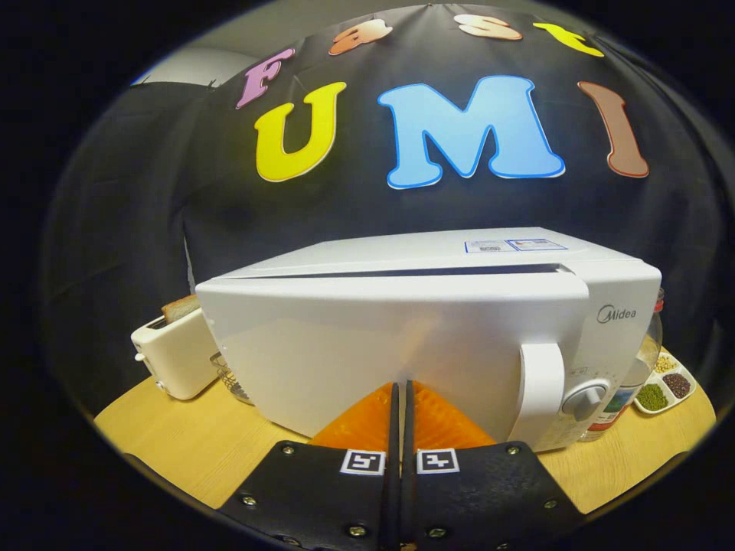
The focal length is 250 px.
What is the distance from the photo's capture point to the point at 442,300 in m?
0.109

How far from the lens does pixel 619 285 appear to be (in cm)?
8.1

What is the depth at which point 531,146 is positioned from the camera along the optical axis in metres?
0.332

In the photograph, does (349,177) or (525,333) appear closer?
(525,333)

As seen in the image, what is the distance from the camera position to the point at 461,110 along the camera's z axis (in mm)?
367

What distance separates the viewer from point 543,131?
0.308m

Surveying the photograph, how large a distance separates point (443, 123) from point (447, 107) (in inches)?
1.91

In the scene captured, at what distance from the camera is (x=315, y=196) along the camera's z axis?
555 mm

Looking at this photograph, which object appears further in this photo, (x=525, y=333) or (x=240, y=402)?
(x=240, y=402)

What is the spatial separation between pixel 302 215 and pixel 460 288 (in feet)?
1.777

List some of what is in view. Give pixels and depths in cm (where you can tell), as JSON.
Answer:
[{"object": "glass container", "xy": [233, 379]}, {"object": "cream toaster", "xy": [174, 354]}, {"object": "door handle", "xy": [542, 389], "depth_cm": 8.0}, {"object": "wooden table", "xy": [215, 444]}, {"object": "bottle", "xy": [641, 368]}, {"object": "control knob", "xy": [585, 399], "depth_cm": 10.1}]

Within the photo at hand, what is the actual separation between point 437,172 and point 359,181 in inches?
6.57

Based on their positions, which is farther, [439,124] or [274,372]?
[439,124]

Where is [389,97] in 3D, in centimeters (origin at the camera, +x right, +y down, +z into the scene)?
(2.5, -45.6, 42.1)

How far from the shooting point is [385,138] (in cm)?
45.6

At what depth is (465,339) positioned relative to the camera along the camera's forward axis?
0.366 feet

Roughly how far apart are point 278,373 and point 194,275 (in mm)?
884

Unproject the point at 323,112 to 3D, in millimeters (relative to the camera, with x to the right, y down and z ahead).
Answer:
(-131, -466, 496)
